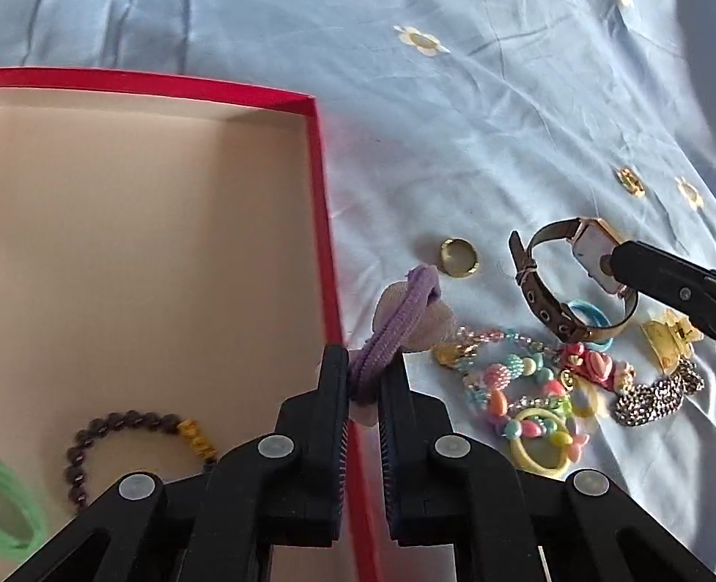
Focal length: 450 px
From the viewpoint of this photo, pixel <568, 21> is 40.9 centimeters away.
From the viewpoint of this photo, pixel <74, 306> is 17.0 centimeters away.
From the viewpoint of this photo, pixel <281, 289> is 20.8 centimeters away.
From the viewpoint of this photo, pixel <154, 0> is 28.2 centimeters away.
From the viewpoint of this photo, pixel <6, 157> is 18.4 centimeters away.
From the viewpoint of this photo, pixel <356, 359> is 11.7 centimeters away.
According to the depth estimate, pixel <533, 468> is 19.1 centimeters from the camera.
